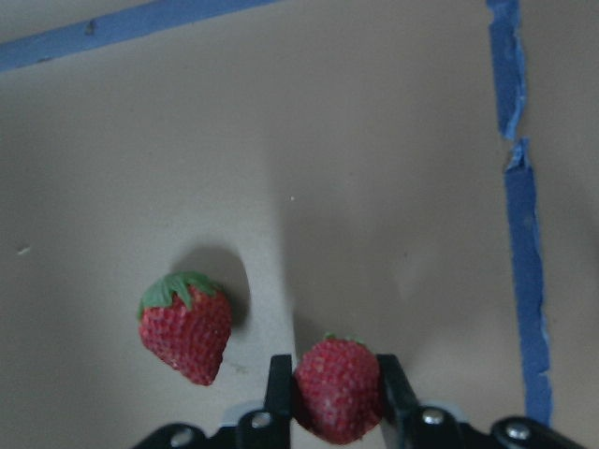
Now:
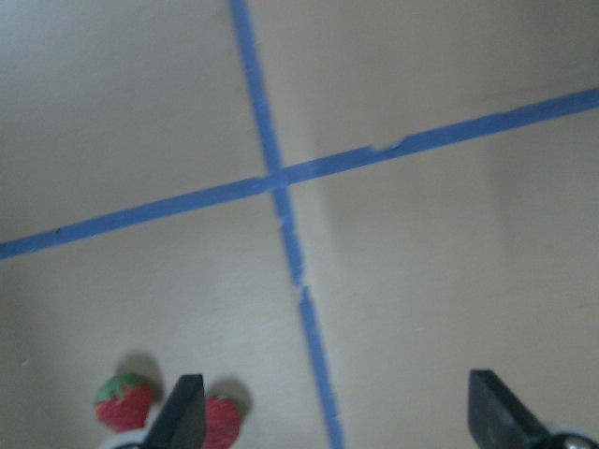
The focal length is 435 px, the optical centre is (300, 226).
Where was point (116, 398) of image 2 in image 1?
[178, 304]
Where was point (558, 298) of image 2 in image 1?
out of view
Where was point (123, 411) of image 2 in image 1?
[187, 328]
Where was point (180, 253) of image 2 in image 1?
[300, 68]
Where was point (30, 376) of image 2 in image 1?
[33, 273]
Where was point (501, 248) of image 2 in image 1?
out of view
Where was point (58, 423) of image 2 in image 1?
[72, 350]
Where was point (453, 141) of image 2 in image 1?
out of view
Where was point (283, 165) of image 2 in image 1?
out of view
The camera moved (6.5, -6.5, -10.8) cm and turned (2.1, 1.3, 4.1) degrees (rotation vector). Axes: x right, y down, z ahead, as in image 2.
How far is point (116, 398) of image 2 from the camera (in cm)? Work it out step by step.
In image 1: (178, 304)
Lens distortion: small
Without the rotation = (178, 304) rotated by (-2.1, -1.3, -4.1) degrees = (173, 330)
Disparity in y = 330 - 398 = -68 px
Pixels from centre = 330 - 226 = 104 px
Depth = (focal length * move down - pixels from centre * move ahead) / disparity = (435 * (-6.5) - 104 * (-10.8)) / (-68) = (-2827.5 - (-1123.2)) / (-68) = -1704.3 / (-68) = 25.1 cm
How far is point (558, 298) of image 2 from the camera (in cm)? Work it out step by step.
In image 1: out of view, so can't triangulate
Depth ~ 24.1 cm
